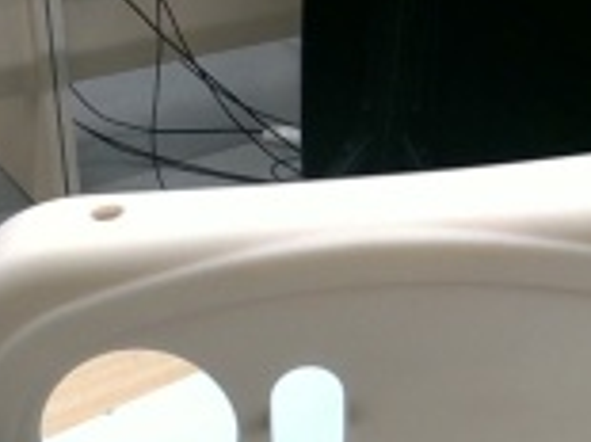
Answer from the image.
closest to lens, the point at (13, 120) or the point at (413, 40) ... the point at (413, 40)
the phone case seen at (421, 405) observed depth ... 8 cm
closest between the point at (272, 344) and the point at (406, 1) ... the point at (272, 344)
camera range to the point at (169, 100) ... 237 cm
